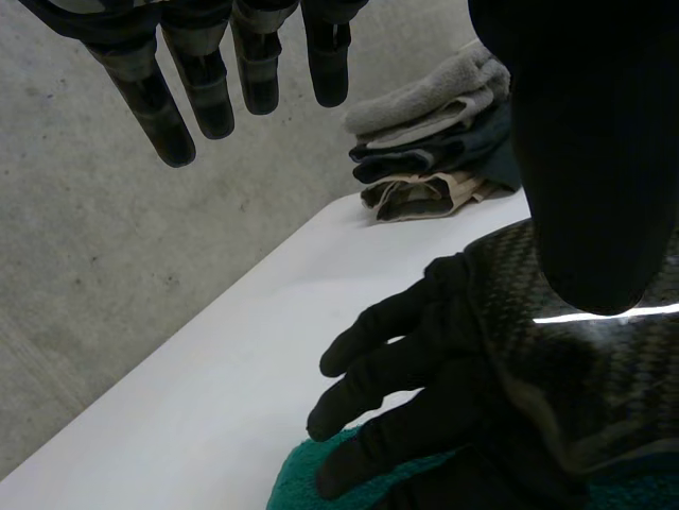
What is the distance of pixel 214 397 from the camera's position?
0.432m

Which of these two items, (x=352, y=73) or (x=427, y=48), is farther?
(x=427, y=48)

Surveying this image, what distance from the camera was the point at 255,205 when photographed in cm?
83.5

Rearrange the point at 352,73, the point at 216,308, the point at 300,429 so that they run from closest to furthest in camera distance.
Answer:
the point at 300,429 → the point at 216,308 → the point at 352,73

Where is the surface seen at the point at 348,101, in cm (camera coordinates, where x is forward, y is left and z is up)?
(108.4, -2.1, 41.0)

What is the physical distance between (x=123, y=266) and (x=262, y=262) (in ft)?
0.819

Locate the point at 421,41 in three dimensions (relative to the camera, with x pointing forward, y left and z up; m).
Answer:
(1.408, -0.276, 0.737)

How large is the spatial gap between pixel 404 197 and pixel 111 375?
20.08 inches

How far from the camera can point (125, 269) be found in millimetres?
641

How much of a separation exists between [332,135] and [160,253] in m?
0.530

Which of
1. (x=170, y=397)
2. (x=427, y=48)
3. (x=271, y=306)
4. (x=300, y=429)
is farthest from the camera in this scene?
(x=427, y=48)

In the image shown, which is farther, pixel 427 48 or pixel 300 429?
pixel 427 48

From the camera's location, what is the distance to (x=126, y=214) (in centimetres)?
65.0

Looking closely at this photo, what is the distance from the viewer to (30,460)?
0.518 metres

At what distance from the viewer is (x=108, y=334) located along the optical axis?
61.4 cm

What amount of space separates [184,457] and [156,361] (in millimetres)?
278

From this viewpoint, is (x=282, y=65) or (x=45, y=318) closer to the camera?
(x=45, y=318)

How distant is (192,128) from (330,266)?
373 mm

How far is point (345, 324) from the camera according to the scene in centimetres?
44.4

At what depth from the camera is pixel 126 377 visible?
0.614 meters

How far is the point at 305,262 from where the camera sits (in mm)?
681

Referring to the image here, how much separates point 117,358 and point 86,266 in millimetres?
144

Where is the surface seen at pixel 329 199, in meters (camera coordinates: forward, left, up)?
(0.994, 0.026, 0.141)
